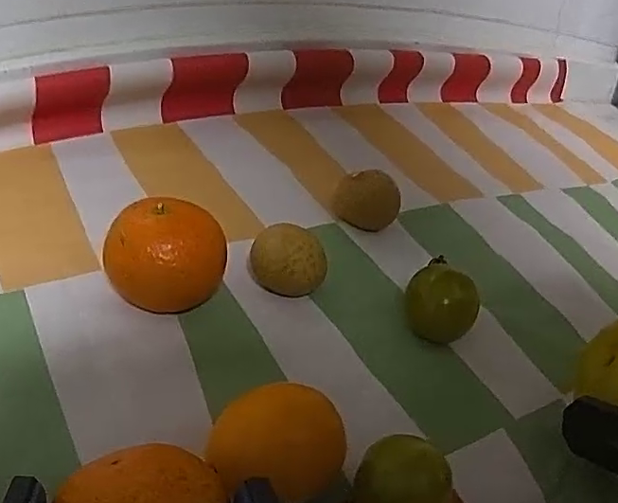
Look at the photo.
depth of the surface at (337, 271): 0.233 meters
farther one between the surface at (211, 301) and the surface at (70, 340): The surface at (211, 301)
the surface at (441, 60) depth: 0.387 meters
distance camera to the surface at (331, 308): 0.215 meters
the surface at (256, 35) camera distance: 0.326 meters
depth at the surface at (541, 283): 0.261 meters
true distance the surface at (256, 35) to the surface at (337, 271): 0.167 meters
